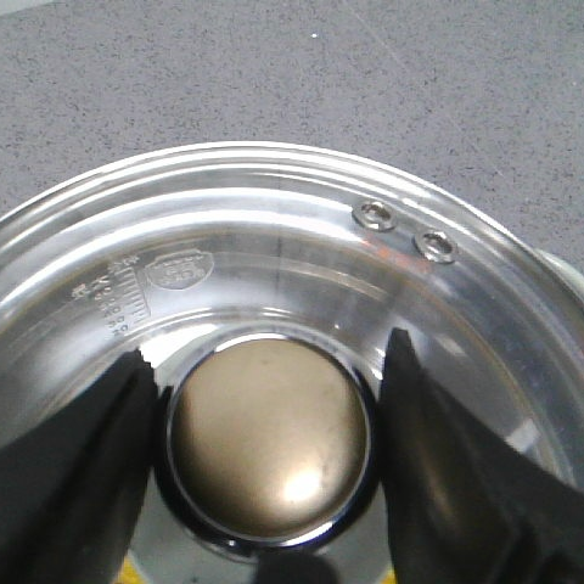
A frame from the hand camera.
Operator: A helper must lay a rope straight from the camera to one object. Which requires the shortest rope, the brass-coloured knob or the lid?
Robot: the brass-coloured knob
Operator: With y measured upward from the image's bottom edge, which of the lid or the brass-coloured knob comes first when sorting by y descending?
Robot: the lid
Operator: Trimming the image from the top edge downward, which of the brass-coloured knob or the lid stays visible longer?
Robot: the brass-coloured knob
